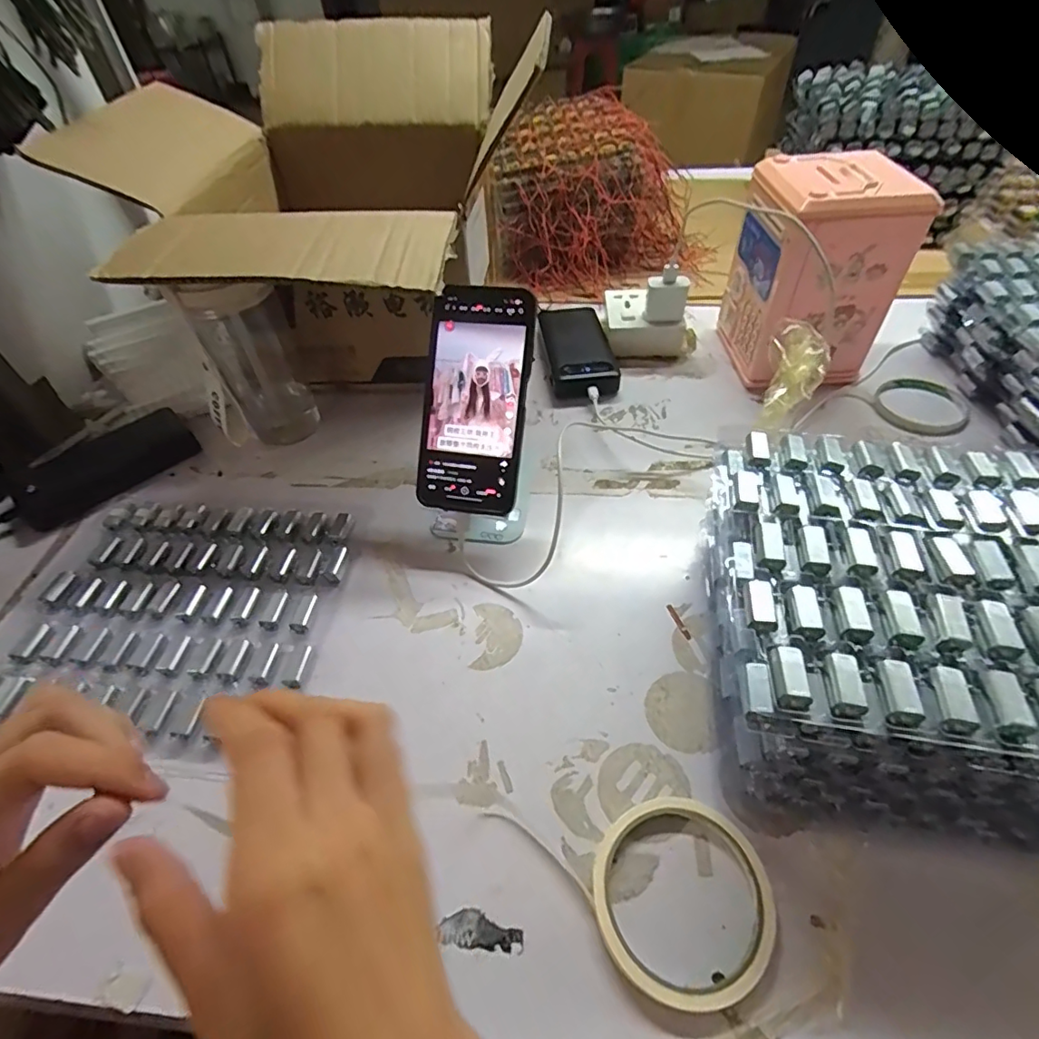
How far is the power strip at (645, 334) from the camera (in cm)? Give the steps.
Edges: (603, 325), (686, 325)
Actual span across the view ≈ 9.9 cm
Span in the image = 686 − 603 = 83 px
Focal length ≈ 540 px
Distance from the camera = focal length × actual span ÷ span in the image = 540 × 9.9 ÷ 83 = 64.4 cm
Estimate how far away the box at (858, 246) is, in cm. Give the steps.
Edges: (829, 153), (829, 384)
Actual span across the view ≈ 23.7 cm
Span in the image = 384 − 153 = 231 px
Distance from the camera = focal length × actual span ÷ span in the image = 540 × 23.7 ÷ 231 = 55.4 cm
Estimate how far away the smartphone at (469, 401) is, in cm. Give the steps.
Edges: (486, 285), (463, 513)
Actual span across the view ≈ 18.4 cm
Span in the image = √((486 − 463)² + (513 − 285)²) = 229 px
Distance from the camera = focal length × actual span ÷ span in the image = 540 × 18.4 ÷ 229 = 43.4 cm
